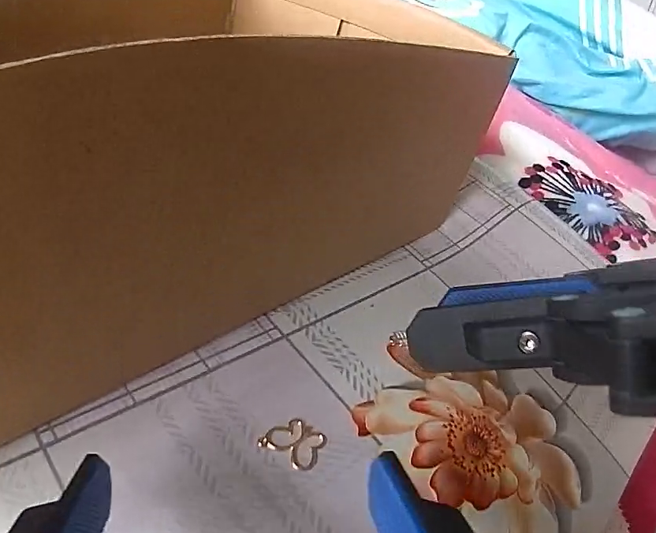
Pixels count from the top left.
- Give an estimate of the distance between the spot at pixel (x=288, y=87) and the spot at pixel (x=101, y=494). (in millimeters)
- roughly 108 millimeters
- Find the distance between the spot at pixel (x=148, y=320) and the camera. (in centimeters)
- roughly 13.5 centimeters
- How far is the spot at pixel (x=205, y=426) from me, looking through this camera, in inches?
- roughly 5.8 inches
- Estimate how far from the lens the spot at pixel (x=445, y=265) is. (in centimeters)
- roughly 25.9 centimeters
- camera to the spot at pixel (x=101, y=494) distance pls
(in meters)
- roughly 0.093 meters
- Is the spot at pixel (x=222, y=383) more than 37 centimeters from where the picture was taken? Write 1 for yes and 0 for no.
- 0
